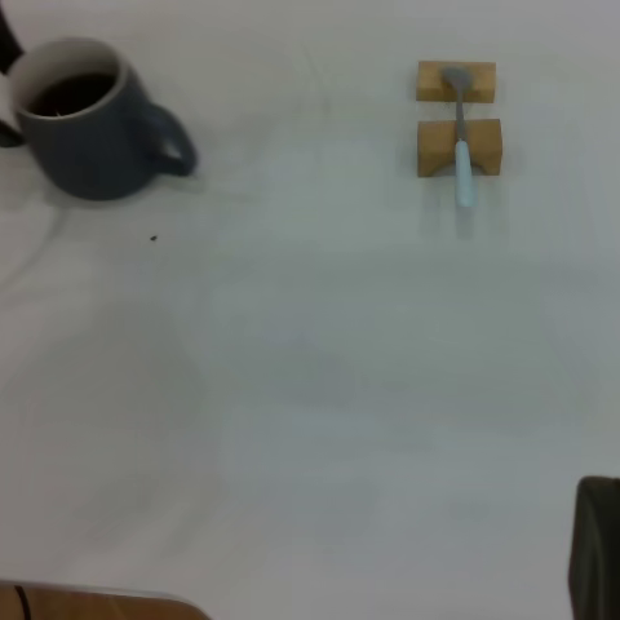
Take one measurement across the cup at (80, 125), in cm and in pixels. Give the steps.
Actual size ≈ 8.6 cm
Edge pixels: (32, 149), (146, 95)
Size in the image = √((146 − 32)² + (149 − 95)²) = 126 px
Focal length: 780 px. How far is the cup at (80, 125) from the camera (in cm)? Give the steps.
Distance = focal length × actual size / size in the image = 780 × 8.6 / 126 = 53.2 cm
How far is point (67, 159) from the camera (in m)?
0.544
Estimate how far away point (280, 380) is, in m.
0.515
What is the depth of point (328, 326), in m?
0.534
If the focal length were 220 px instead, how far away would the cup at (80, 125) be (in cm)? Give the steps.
Distance = focal length × actual size / size in the image = 220 × 8.6 / 126 = 15.0 cm
